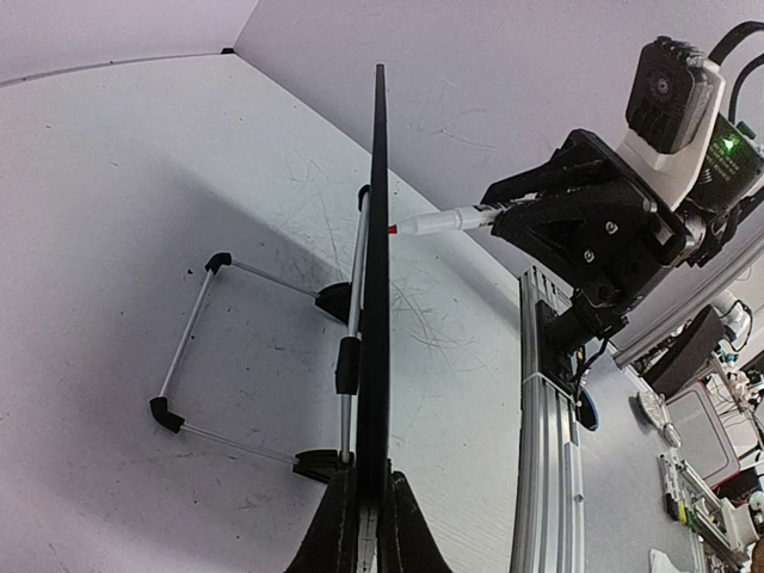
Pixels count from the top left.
Q1. Would you say the white marker is less than 5 cm from the gripper's fingertips? (yes/no)
A1. No

